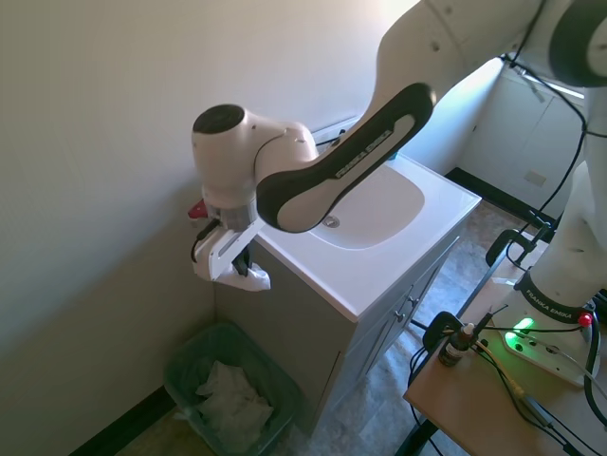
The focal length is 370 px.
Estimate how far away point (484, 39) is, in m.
0.43
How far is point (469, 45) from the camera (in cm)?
42.8
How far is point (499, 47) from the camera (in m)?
0.44
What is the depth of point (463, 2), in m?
0.42
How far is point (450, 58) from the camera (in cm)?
43.6
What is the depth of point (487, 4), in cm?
41.1
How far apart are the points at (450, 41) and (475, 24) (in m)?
0.03
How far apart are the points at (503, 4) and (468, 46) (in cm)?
5.1
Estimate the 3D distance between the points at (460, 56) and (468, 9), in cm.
4.8
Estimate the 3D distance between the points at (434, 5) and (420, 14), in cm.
1.7
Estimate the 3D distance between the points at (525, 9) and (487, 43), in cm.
5.3
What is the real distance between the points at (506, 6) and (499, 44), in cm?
4.0
